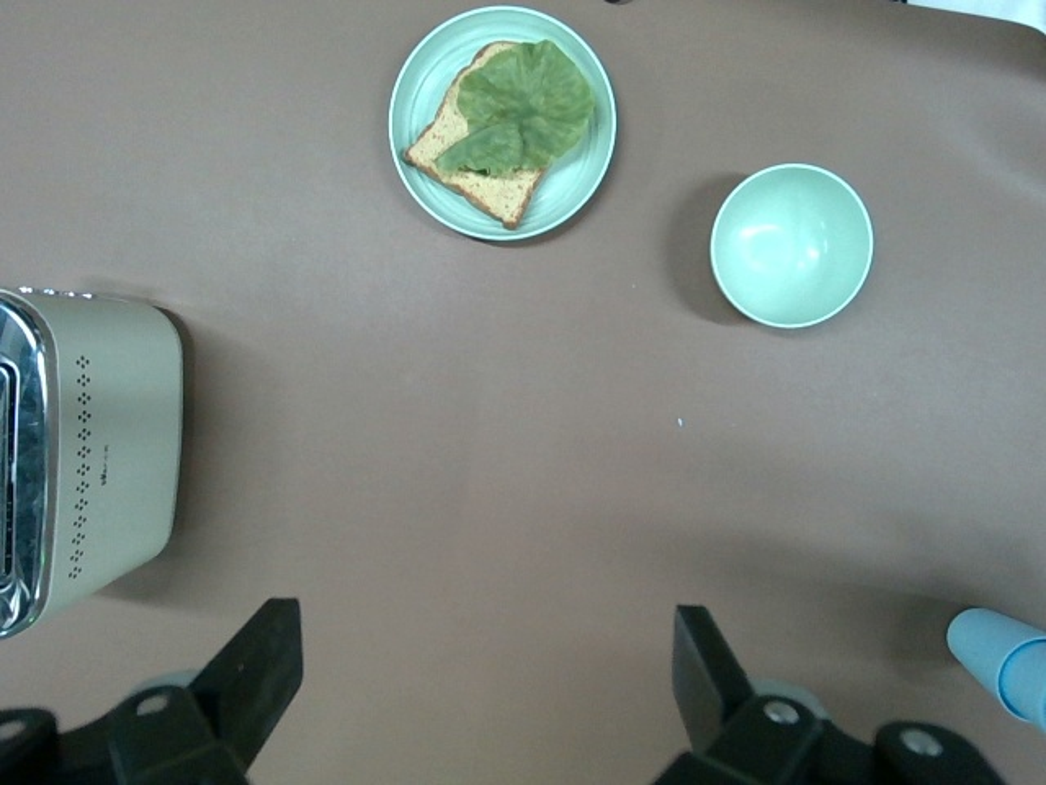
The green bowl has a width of 0.13 m.
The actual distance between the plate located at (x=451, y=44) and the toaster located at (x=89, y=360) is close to 0.40 m.
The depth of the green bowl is 0.56 m.
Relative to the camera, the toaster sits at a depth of 0.47 m.
